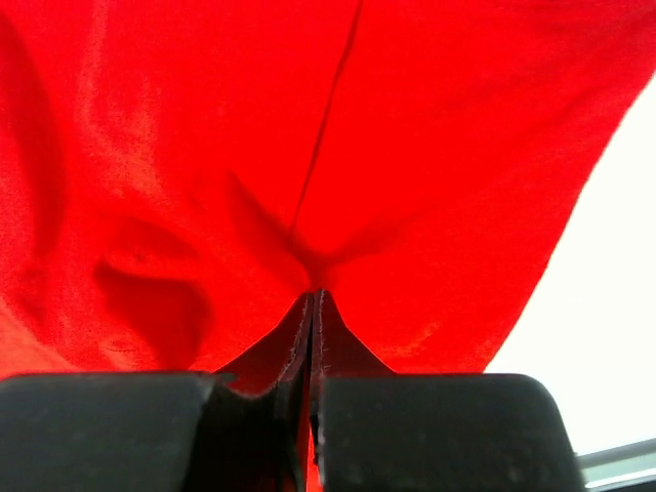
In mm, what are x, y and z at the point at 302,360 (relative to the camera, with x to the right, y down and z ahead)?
(-6, 24, 89)

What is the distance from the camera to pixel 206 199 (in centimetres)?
14.9

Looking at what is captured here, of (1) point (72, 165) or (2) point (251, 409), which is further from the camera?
(1) point (72, 165)

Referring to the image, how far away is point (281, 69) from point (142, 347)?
117 mm

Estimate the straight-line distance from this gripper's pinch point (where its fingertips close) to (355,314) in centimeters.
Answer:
2.9

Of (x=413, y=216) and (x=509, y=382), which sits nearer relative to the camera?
(x=509, y=382)

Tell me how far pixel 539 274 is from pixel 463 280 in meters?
0.03

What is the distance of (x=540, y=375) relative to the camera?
0.19 meters

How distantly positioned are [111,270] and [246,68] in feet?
0.30

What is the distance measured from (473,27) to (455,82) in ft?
0.05

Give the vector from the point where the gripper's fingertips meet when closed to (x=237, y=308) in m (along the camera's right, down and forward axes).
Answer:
(-0.034, 0.006, 0.022)

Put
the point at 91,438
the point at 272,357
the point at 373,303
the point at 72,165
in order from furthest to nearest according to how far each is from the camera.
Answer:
1. the point at 373,303
2. the point at 72,165
3. the point at 272,357
4. the point at 91,438

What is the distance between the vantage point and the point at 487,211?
145mm

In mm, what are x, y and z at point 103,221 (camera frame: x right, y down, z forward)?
(-85, -10, 150)

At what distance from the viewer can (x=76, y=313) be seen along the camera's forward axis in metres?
0.15

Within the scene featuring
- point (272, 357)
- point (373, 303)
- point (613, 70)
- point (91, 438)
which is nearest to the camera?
point (91, 438)

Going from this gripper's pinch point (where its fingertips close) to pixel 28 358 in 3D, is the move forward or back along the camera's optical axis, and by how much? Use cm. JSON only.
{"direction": "forward", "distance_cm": 5.6}

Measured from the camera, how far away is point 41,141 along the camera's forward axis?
135 millimetres

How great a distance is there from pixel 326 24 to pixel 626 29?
3.35 inches

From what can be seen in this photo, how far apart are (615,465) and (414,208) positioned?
0.21 metres

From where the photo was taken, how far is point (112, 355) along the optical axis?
0.16m

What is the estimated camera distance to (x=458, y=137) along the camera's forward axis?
134mm

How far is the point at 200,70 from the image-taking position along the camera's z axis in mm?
127

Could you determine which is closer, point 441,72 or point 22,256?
point 441,72

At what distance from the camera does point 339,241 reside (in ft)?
0.51

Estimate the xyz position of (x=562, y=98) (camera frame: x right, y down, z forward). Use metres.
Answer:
(0.072, -0.046, 0.124)

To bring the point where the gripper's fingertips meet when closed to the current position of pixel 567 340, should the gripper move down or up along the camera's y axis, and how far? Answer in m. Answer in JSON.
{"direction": "down", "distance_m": 0.022}
